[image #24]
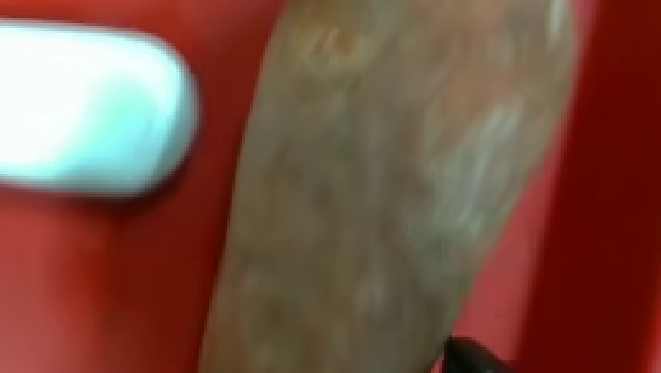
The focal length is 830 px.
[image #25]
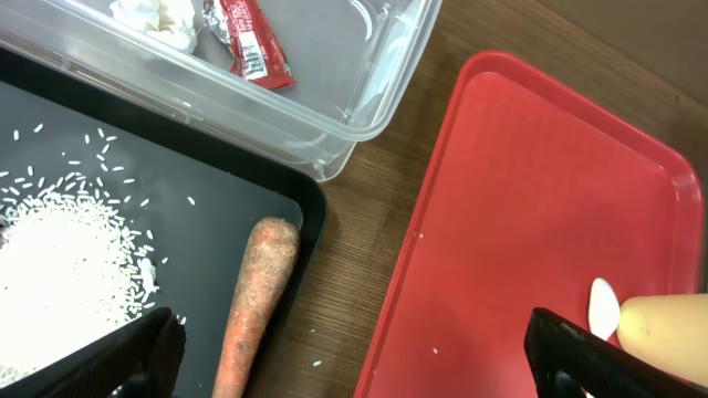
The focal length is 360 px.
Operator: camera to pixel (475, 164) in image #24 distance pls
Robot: 9.4 centimeters
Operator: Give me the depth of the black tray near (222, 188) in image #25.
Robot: 26.1 centimeters
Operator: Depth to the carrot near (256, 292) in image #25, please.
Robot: 22.6 centimeters
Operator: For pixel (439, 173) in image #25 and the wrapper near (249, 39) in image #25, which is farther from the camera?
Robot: pixel (439, 173) in image #25
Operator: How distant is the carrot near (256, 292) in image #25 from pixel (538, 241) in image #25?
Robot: 24.9 centimeters
